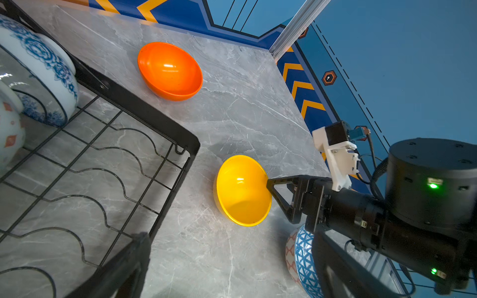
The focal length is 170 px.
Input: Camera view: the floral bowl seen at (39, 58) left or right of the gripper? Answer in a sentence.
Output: To center on the floral bowl seen at (39, 58), the arm must translate left.
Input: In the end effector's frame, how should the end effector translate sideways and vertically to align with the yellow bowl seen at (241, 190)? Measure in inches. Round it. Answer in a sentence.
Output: The gripper should go 1 inch to the right and 5 inches down.
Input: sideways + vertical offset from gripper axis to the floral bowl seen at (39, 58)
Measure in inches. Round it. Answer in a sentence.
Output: Move the gripper 7 inches to the left and 3 inches up.
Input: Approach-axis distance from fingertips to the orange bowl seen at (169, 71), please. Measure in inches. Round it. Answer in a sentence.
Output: To be level with the orange bowl seen at (169, 71), the gripper must still advance 12 inches.
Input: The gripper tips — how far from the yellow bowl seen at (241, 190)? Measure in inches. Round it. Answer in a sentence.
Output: From the fingertips, the distance to the yellow bowl seen at (241, 190) comes to 9 inches.
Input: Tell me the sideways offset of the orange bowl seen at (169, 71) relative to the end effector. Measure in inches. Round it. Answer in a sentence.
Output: The left/right gap between the gripper fingers and the orange bowl seen at (169, 71) measures 5 inches to the left.
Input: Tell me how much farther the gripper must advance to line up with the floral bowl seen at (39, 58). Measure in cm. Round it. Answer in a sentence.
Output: Depth-wise, along the approach, the floral bowl seen at (39, 58) lies in front of the fingers by 12 centimeters.
